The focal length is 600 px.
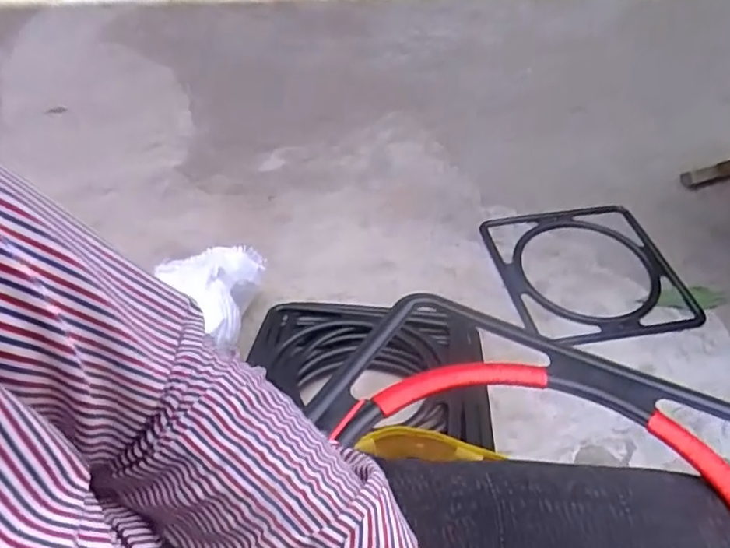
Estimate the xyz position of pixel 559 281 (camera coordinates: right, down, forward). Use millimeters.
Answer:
(357, 14, 1111)

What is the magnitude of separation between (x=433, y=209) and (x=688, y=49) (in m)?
0.947

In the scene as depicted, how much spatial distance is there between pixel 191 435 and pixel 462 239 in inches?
37.31

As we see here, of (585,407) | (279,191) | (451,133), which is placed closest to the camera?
(585,407)

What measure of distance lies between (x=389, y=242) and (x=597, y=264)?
38.7 centimetres

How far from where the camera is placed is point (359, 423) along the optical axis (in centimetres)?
40.5

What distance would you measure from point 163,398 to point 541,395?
732 millimetres

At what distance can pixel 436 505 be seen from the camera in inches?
13.37

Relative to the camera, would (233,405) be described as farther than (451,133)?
No

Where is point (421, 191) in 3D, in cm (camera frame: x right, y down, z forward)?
(11.6, -16.9, 124.5)

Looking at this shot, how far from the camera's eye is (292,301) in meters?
1.077

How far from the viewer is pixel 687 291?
1078 millimetres

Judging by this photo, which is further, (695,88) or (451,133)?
(695,88)

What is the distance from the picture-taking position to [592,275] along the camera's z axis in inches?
43.49

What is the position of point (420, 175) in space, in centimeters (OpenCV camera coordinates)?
(11.7, -20.7, 126.9)

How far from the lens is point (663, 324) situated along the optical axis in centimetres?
102.9

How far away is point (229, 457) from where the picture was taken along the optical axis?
0.286 metres

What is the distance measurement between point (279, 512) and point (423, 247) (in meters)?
0.900

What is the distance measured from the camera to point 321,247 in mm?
1203

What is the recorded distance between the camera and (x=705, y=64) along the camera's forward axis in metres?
1.630

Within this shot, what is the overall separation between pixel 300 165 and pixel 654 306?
0.819 meters

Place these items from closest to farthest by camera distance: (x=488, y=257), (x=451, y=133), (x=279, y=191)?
1. (x=488, y=257)
2. (x=279, y=191)
3. (x=451, y=133)

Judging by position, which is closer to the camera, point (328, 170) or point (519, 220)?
point (519, 220)
